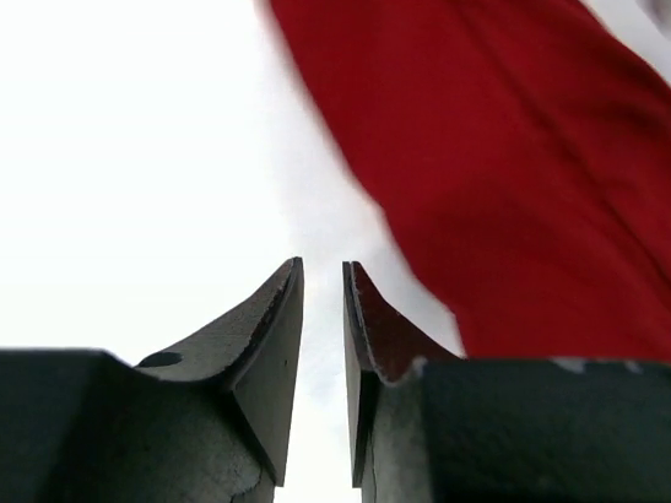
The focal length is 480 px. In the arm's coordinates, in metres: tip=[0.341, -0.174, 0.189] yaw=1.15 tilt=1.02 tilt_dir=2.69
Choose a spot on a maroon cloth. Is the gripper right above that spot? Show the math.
Maroon cloth: pixel (523, 152)
Where the gripper would land: (318, 274)
Offset right in the image ≈ 0.141 m
Offset up in the image ≈ 0.086 m
Image right, in the arm's axes = (cos(yaw), sin(yaw)) = (cos(1.15), sin(1.15)) = (0.408, 0.913)
Image up, in the arm's axes = (-sin(yaw), cos(yaw)) = (-0.913, 0.408)
Move = offset right × image right + offset up × image up = 0.141 × (0.408, 0.913) + 0.086 × (-0.913, 0.408) = (-0.021, 0.164) m
New position = tip + move = (0.341, -0.174) + (-0.021, 0.164) = (0.320, -0.010) m
Distance to move = √((-0.021)² + 0.164²) = 0.165 m
Lined up (within 0.02 m)? 0.165 ≥ 0.02, so no
